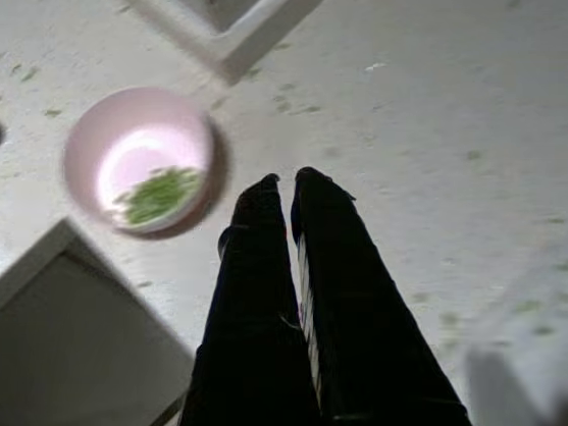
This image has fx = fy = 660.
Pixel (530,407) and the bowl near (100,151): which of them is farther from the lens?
The bowl near (100,151), by depth.

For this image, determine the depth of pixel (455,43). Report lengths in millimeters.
That's 547 mm.

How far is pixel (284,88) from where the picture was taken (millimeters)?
Around 553 mm.

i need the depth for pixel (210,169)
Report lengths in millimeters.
528 mm from the camera.

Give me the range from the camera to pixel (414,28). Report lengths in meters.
About 0.557 m.

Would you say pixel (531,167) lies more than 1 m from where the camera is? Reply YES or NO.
NO

